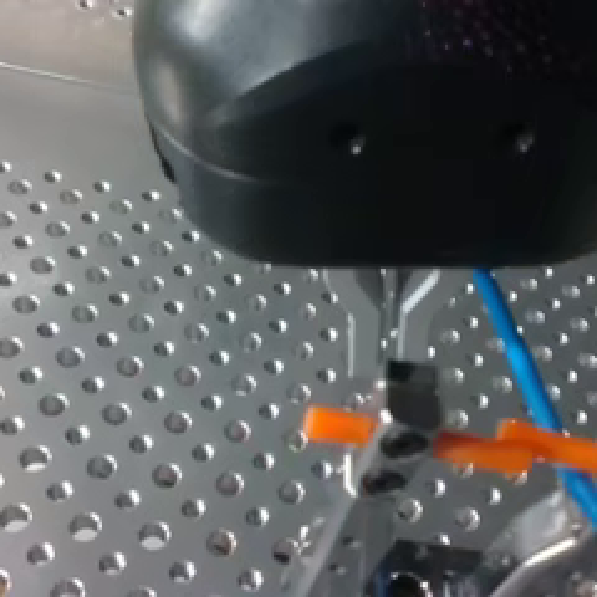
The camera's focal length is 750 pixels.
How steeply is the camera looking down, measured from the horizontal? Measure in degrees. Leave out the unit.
47
